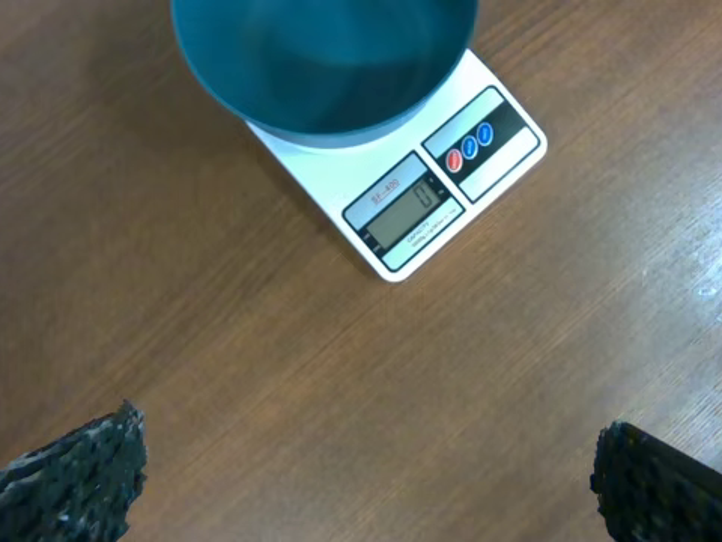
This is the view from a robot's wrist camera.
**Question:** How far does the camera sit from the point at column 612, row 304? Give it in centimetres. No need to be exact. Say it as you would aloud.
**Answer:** thirty-four centimetres

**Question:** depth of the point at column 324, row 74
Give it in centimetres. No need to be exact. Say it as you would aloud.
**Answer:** thirty-three centimetres

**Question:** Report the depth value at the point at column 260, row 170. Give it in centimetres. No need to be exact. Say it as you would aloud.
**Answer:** thirty-six centimetres

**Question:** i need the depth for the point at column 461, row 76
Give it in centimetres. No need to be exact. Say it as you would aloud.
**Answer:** thirty-four centimetres

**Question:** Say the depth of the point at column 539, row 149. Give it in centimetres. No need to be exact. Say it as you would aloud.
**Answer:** thirty-four centimetres

